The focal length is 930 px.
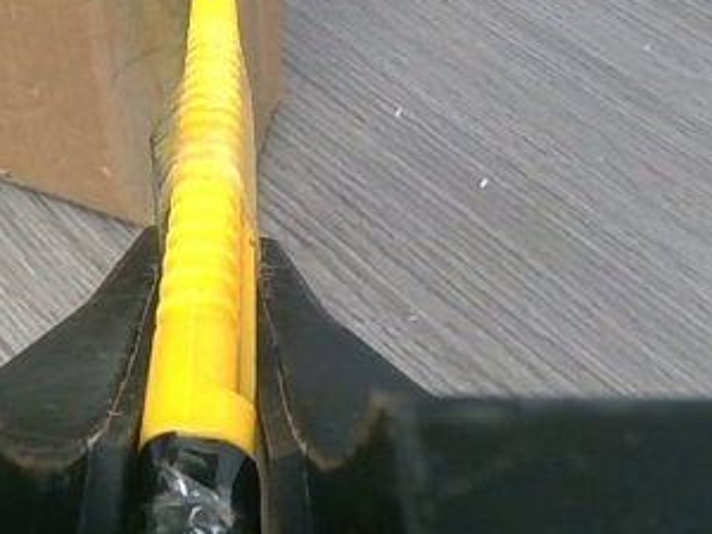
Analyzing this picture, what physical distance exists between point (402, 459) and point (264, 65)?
0.742 ft

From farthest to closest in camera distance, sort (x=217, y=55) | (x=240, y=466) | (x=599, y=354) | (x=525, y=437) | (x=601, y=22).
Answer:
(x=601, y=22) → (x=599, y=354) → (x=217, y=55) → (x=240, y=466) → (x=525, y=437)

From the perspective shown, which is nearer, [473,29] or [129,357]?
[129,357]

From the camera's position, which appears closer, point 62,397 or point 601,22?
point 62,397

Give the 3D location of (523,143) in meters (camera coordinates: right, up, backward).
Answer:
(0.050, 0.037, -0.286)

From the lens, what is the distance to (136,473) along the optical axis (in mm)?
83

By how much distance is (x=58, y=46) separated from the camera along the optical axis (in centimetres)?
20.3

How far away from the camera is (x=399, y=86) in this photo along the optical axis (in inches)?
11.57

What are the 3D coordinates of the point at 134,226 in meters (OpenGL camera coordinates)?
(-0.064, 0.011, -0.263)

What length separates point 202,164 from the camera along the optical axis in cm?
11.6

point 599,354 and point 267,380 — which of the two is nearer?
point 267,380

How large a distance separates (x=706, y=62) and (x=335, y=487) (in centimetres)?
29.3

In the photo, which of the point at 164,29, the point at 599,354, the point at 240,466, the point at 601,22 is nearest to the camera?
the point at 240,466

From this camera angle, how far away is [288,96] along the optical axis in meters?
0.289

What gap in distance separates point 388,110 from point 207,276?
0.646ft

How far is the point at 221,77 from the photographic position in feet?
0.434

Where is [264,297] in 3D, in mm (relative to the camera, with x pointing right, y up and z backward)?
(-11, -4, -115)

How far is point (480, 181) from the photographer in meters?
0.278

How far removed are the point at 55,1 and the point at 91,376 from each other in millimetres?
128

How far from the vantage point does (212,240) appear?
10.4 centimetres

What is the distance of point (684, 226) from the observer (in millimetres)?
276

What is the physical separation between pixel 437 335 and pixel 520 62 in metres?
0.100

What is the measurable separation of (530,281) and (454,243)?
0.023 meters
